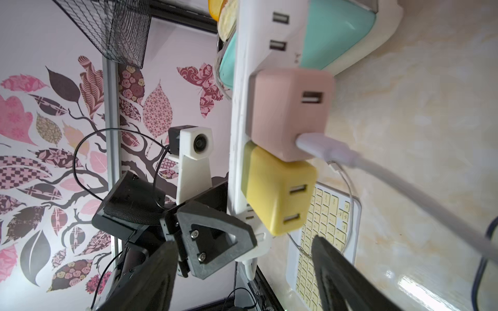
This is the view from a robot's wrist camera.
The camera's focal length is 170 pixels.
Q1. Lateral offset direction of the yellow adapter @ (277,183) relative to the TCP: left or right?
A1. Right

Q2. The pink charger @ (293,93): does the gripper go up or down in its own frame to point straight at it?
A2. Up

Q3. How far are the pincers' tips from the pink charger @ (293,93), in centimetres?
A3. 7.9 centimetres

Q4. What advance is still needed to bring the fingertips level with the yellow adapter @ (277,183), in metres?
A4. 0.011 metres

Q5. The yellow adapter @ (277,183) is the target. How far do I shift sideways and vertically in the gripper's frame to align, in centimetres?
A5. Right 1.7 centimetres, then up 3.3 centimetres

